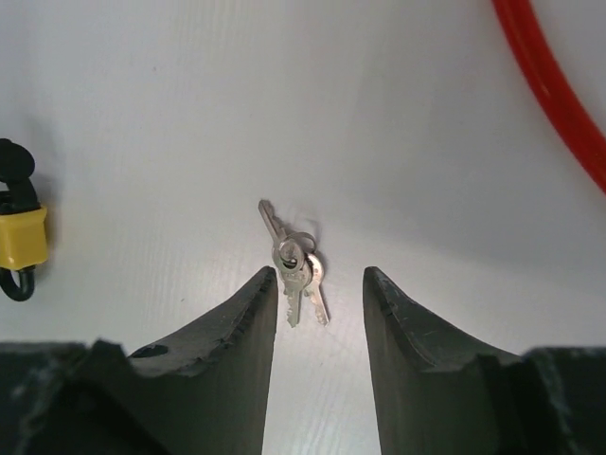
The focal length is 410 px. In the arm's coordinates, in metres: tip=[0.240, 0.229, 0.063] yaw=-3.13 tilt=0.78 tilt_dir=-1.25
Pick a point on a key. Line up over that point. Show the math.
Key: pixel (312, 293)
Where the gripper would land: (352, 248)
Gap right in the picture ≈ -0.020 m
Gap up in the picture ≈ -0.025 m
Picture right, in the arm's axes = (cos(yaw), sin(yaw)) = (cos(-3.13), sin(-3.13)) = (-1.000, -0.012)
Picture up, in the arm's axes = (-sin(yaw), cos(yaw)) = (0.012, -1.000)
Move = gap right × picture right + gap up × picture up = -0.020 × (-1.000, -0.012) + (-0.025) × (0.012, -1.000) = (0.020, 0.025) m
New position = tip + move = (0.240, 0.229) + (0.020, 0.025) = (0.260, 0.254) m
Length of the move = √(0.020² + 0.025²) = 0.032 m
Lined up before the move (within 0.02 m)? 0.032 ≥ 0.02, so no
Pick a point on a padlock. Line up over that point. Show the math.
Padlock: pixel (3, 213)
Where the gripper would land: (352, 248)
Gap right in the picture ≈ -0.193 m
Gap up in the picture ≈ 0.016 m
Picture right, in the arm's axes = (cos(yaw), sin(yaw)) = (cos(-3.13), sin(-3.13)) = (-1.000, -0.012)
Picture up, in the arm's axes = (-sin(yaw), cos(yaw)) = (0.012, -1.000)
Move = gap right × picture right + gap up × picture up = -0.193 × (-1.000, -0.012) + 0.016 × (0.012, -1.000) = (0.193, -0.014) m
New position = tip + move = (0.240, 0.229) + (0.193, -0.014) = (0.433, 0.215) m
Length of the move = √(0.193² + (-0.014)²) = 0.194 m
Lined up before the move (within 0.02 m)? 0.194 ≥ 0.02, so no
